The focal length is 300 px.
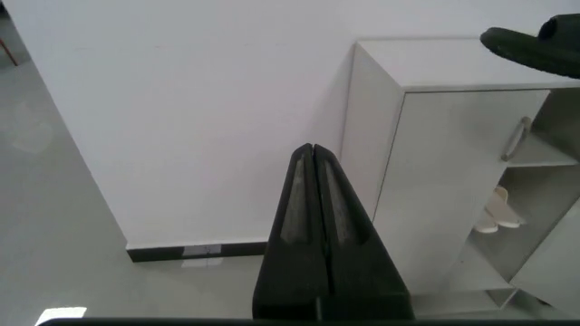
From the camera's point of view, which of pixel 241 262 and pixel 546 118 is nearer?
pixel 546 118

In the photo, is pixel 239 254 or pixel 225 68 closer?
pixel 225 68

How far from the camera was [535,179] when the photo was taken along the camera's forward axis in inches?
28.07

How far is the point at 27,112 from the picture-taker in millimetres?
1619

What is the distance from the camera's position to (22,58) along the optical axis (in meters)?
2.085

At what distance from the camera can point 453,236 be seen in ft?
2.083

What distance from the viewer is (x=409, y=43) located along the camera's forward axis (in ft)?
1.908

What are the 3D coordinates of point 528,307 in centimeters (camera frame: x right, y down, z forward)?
(71.1, 41.9, 87.3)

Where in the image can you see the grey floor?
(54, 208)

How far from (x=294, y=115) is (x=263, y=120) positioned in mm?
73

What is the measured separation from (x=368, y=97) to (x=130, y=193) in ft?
2.156

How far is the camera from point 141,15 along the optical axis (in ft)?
1.773

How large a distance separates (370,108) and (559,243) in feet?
1.828

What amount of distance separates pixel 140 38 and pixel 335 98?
41.7cm

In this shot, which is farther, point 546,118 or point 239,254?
point 239,254

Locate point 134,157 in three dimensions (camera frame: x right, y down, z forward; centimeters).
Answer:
(-38.2, -2.4, 72.5)

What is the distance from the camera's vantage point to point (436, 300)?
86.5 cm

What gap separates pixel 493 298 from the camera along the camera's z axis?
33.65 inches
